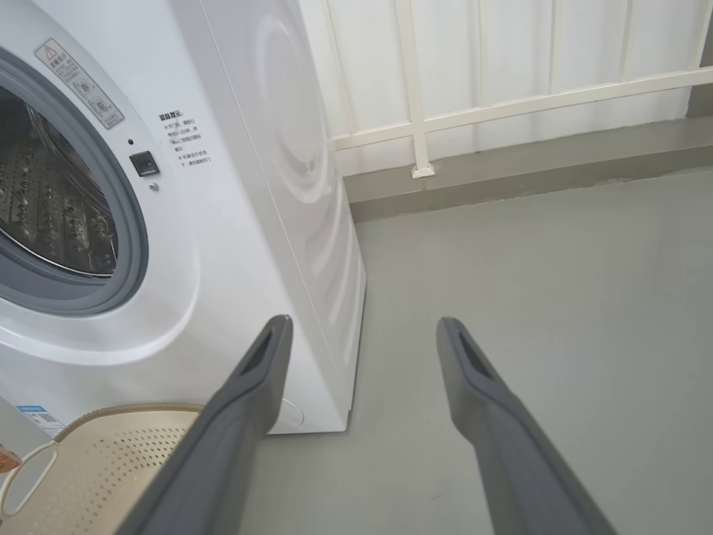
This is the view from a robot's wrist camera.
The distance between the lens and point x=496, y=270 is 32.5 inches.
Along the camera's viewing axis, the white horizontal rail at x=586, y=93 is 39.9 inches out.
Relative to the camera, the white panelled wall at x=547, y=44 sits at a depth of 39.2 inches.
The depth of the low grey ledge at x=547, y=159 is 43.0 inches.
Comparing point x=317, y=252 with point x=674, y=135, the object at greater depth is point x=674, y=135.
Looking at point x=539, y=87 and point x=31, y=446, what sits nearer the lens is point x=31, y=446.
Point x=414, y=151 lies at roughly 45.3 inches from the camera.
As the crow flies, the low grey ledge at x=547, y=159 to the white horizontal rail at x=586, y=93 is 7.7 inches.
